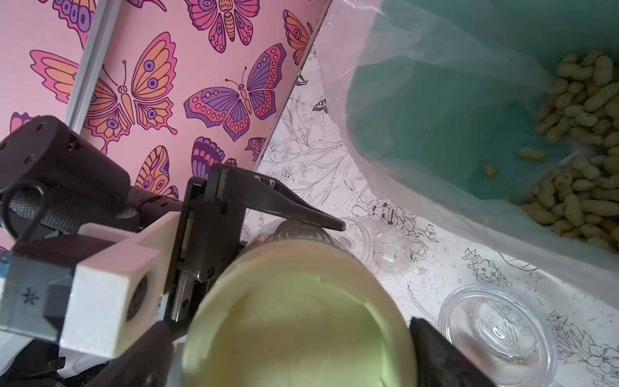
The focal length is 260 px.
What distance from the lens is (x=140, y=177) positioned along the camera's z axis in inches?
23.31

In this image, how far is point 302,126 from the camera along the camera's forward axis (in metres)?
0.606

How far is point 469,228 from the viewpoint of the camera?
0.429 feet

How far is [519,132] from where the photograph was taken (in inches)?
13.19

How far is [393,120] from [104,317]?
19.6 centimetres

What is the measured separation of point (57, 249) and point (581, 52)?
436 mm

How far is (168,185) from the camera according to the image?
642 millimetres

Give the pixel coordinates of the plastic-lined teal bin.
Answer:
[445,80]

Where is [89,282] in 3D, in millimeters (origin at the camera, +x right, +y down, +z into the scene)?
(-77, 29, 86)

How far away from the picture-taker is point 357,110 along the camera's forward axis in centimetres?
18.1

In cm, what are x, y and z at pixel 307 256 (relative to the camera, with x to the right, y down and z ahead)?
(-0.1, 2.0, 8.8)

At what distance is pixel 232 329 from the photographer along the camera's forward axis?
9.0 cm

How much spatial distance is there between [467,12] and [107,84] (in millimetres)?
594

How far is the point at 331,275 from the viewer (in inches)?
3.42

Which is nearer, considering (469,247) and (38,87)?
(469,247)

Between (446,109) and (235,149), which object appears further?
(235,149)

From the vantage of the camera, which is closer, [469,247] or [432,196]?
[432,196]

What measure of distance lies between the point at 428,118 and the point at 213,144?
56.2cm
